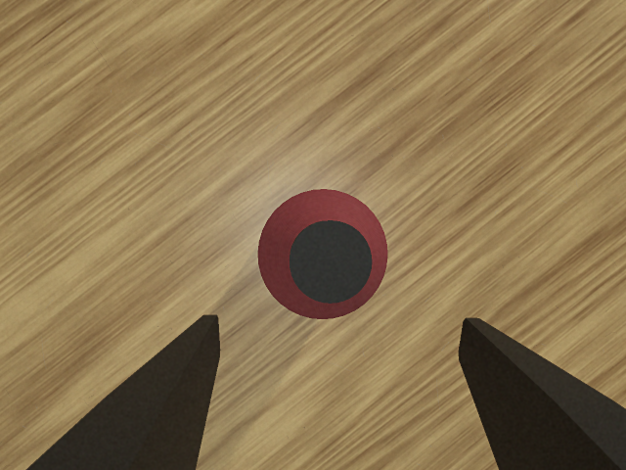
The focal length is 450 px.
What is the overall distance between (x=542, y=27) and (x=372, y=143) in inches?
5.19

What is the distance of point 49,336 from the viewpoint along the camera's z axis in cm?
27.8

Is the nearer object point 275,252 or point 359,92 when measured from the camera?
point 275,252

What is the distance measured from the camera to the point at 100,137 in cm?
27.6

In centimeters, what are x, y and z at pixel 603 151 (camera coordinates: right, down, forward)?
(18.8, -5.4, 29.2)

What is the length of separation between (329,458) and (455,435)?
83mm

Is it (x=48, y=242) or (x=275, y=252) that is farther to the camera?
(x=48, y=242)

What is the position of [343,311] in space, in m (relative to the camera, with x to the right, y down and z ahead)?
(0.013, 0.034, 0.197)

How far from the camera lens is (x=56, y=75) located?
0.273 m

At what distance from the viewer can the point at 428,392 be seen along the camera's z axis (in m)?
0.291

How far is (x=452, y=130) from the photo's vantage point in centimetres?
28.7

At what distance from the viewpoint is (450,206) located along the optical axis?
28.8 centimetres

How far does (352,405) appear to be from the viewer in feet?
0.948

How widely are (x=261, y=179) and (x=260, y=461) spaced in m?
0.178

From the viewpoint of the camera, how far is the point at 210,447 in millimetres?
285

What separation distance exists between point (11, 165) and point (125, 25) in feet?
0.360

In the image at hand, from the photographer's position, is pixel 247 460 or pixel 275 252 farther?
pixel 247 460
